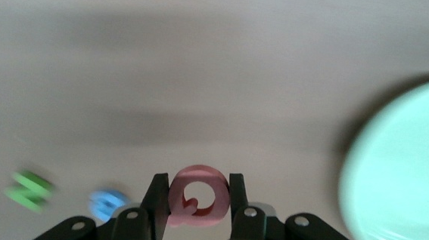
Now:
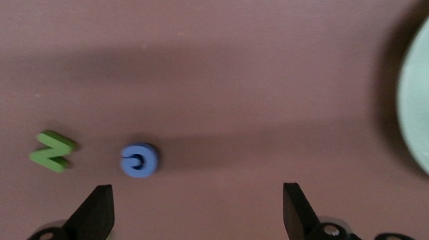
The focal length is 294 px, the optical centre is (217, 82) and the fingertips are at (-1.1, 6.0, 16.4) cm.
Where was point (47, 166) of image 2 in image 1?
[23, 204]
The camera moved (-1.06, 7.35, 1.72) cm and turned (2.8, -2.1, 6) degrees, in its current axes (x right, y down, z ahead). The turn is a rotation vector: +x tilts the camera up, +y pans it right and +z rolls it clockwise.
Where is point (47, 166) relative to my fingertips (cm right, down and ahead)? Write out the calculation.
In image 1: (23, 204)
Lens distortion: small
With the camera's turn undone = (23, 204) rotated by (-2.8, 2.1, -6) degrees = (48, 237)
Disparity in y = 237 − 166 = 71 px
Pixels from centre = 237 − 82 = 155 px
Depth = (focal length × move down − pixels from centre × move ahead) / disparity = (294 × 7.35 − 155 × 1.72) / 71 = (2160.9 − 266.6) / 71 = 1894.3 / 71 = 26.7 cm
Right of the camera ≈ -15.7 cm
Down from the camera ≈ 7.7 cm
From the fingertips = (right, down, depth) − fingertips = (-15.7, 7.7, 26.7) − (-1.1, 6.0, 16.4) = (-14.6, 1.7, 10.3) cm
Between the fingers? no
